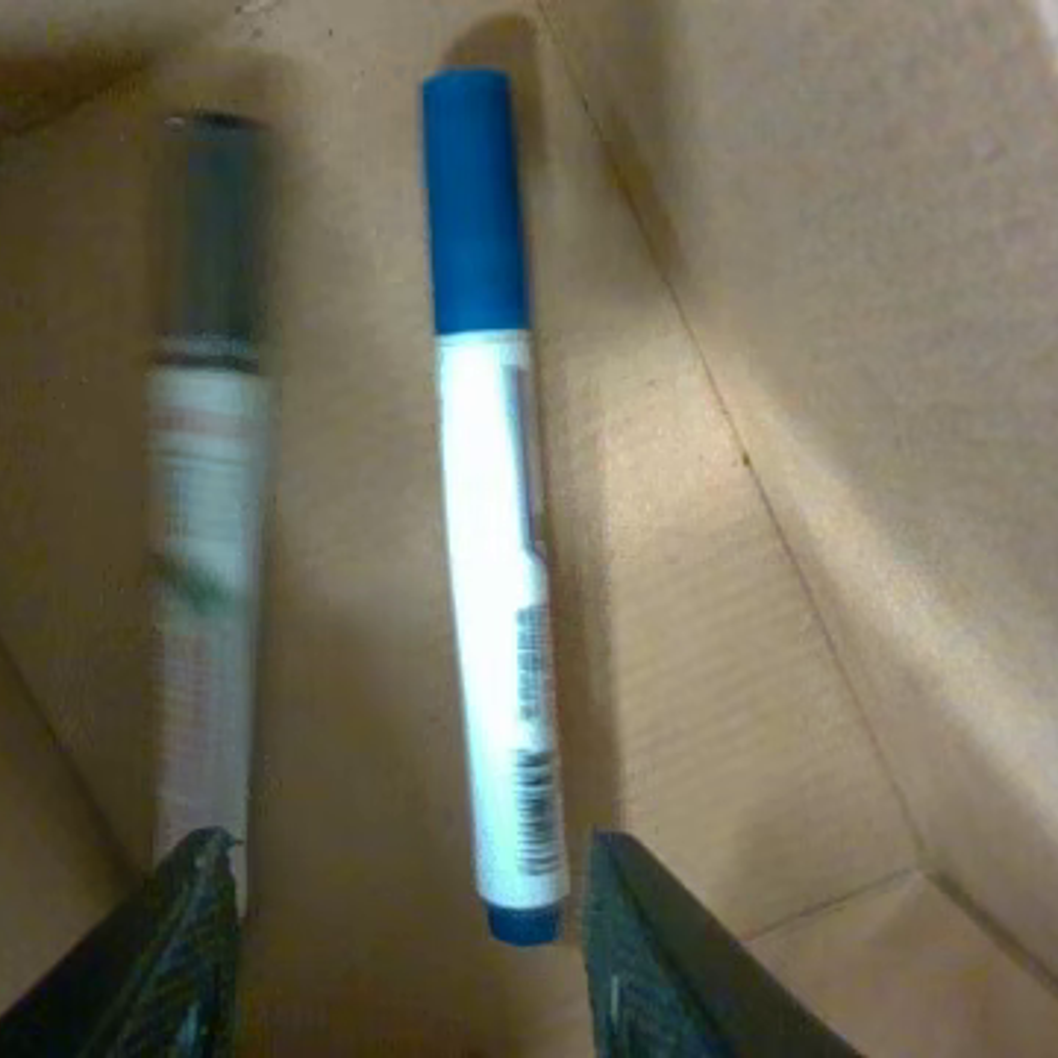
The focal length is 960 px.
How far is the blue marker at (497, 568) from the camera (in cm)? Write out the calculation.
Physical size ≈ 13.6 cm
Opposite edges: (464, 70), (523, 944)
Apparent size = √((523 − 464)² + (944 − 70)²) = 876 px
Depth = focal length × physical size / apparent size = 960 × 13.6 / 876 = 14.9 cm
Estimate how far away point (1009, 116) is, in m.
0.066
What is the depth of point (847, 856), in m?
0.169
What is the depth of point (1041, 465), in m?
0.081
